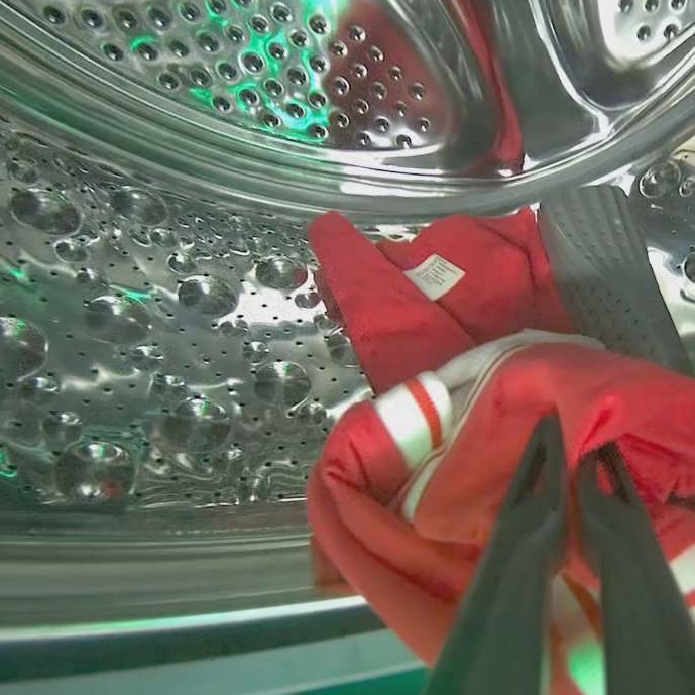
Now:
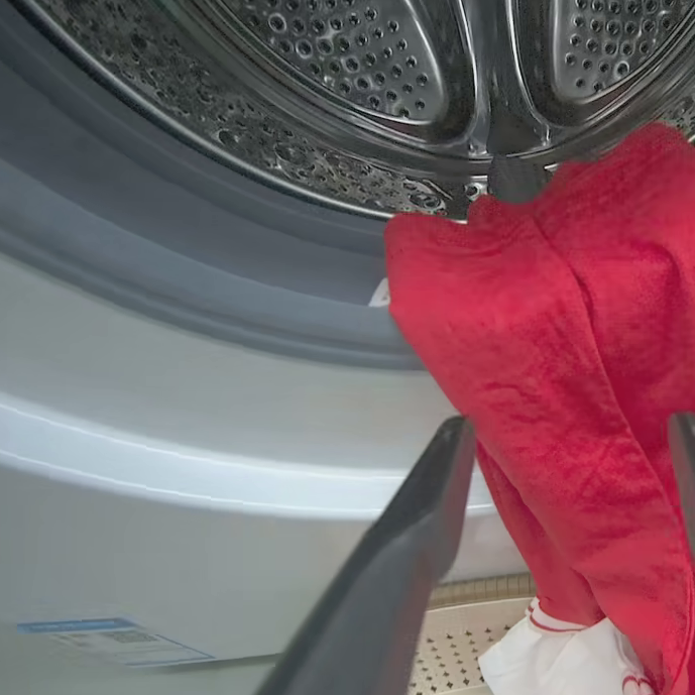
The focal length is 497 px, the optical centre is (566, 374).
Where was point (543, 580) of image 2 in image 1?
out of view
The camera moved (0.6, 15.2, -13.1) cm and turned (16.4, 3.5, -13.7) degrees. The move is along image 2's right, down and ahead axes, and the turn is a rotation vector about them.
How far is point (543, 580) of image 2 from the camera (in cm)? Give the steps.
Match in image 1: out of view, so can't triangulate
Depth by eye ≈ 22.7 cm
